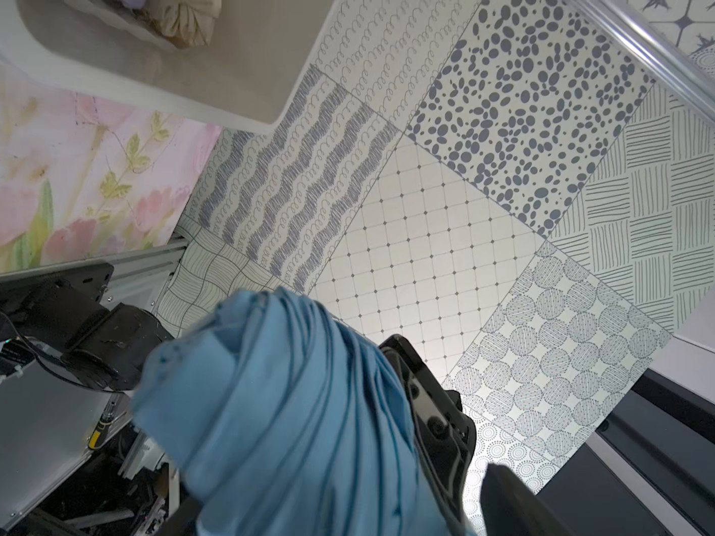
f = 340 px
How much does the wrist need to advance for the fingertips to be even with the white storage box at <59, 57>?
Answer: 0.09 metres
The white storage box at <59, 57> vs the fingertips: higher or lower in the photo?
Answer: Higher
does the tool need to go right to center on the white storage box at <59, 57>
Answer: No
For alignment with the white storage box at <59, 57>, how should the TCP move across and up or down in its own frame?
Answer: Left: 0.11 metres, then up: 0.11 metres
